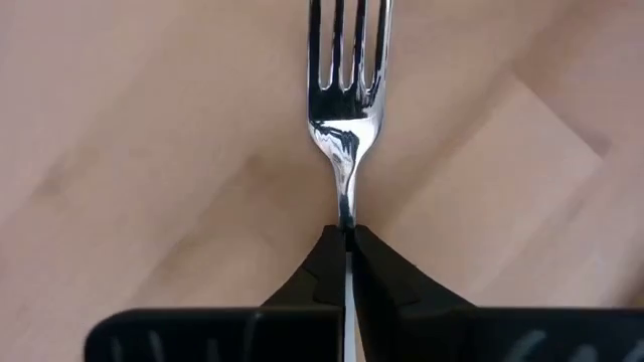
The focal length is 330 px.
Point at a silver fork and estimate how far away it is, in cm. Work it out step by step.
Location: (345, 110)
Endpoints: (308, 113), (382, 117)
Span in pixels = √((382 - 308)² + (117 - 113)²) = 74 px
Physical span ≈ 2.3 cm
Distance from the camera = focal length × physical span / span in pixels = 330 × 2.3 / 74 = 10.3 cm
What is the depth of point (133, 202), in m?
0.104
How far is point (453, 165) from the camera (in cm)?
10.9
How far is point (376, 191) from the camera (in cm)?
10.9
